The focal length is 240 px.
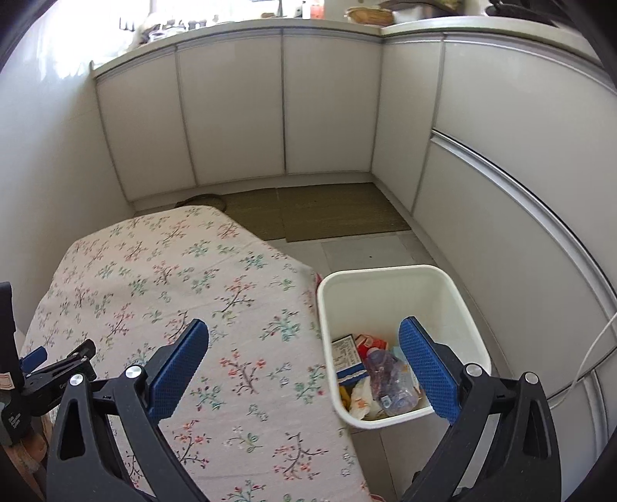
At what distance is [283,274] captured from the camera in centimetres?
35.5

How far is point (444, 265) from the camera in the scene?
673 mm

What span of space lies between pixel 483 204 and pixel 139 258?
0.751 m

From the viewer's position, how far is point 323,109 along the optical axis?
2.721 ft

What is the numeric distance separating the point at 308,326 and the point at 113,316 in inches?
12.26

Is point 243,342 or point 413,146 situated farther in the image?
point 413,146

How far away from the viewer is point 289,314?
0.984 ft

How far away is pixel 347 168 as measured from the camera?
1.039 metres

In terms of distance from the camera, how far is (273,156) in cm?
94.4

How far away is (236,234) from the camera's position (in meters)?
0.423

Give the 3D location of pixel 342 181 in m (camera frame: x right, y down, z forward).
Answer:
(0.187, -0.357, 1.102)

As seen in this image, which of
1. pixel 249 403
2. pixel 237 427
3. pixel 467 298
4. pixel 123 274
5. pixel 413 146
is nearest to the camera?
pixel 237 427

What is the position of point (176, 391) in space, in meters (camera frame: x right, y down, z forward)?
(-0.047, 0.051, 0.069)

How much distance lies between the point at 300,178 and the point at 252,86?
0.477 m

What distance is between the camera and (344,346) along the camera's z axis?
1.422 ft

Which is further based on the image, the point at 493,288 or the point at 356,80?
the point at 356,80

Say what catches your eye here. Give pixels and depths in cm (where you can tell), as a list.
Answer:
- white plastic bin (401,278): 36.2 cm
- floral cloth (173,270): 34.6 cm
- small carton (349,356): 40.8 cm
- white cable (590,349)
- brown mat (331,210): 95.1 cm
- clear plastic bottle (385,380)

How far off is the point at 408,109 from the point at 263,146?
0.590 metres
